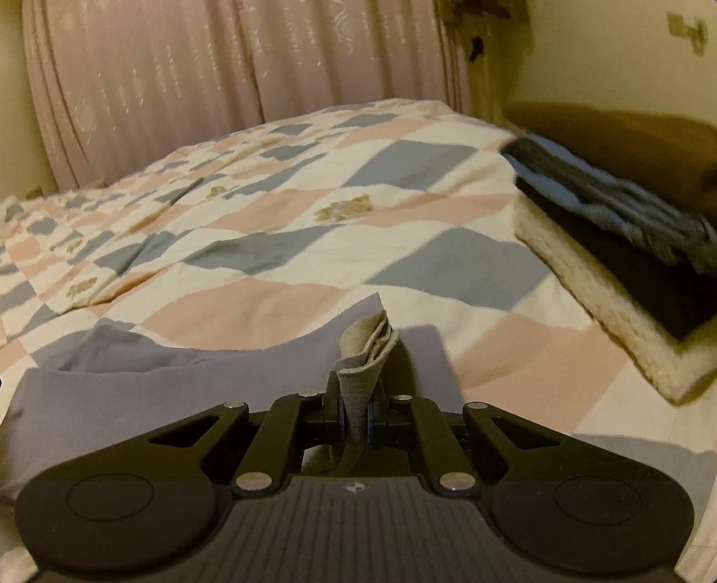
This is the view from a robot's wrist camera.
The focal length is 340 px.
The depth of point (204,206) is 61.2 cm.
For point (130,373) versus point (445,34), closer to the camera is point (130,373).
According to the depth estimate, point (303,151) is 82.4 cm from the camera.
